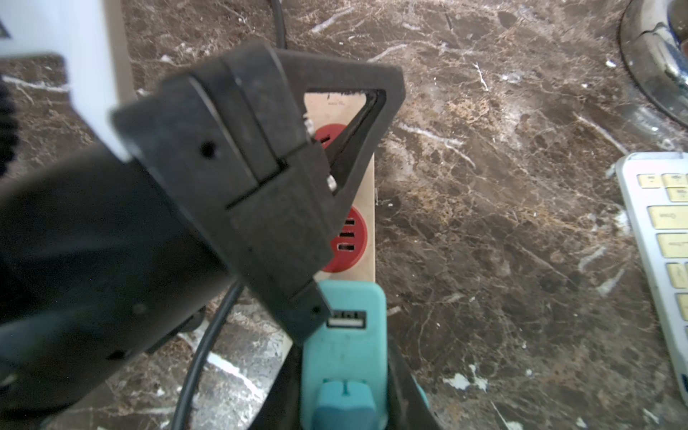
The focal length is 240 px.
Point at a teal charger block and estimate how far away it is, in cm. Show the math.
Location: (345, 353)
Endpoints: (303, 354), (386, 354)
Span in pixels = 386 − 303 = 83 px
True span ≈ 2.5 cm
Depth = focal length × true span ÷ span in pixels = 240 × 2.5 ÷ 83 = 7.2 cm
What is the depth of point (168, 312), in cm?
6.6
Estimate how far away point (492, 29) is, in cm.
19.9
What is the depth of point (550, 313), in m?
0.146
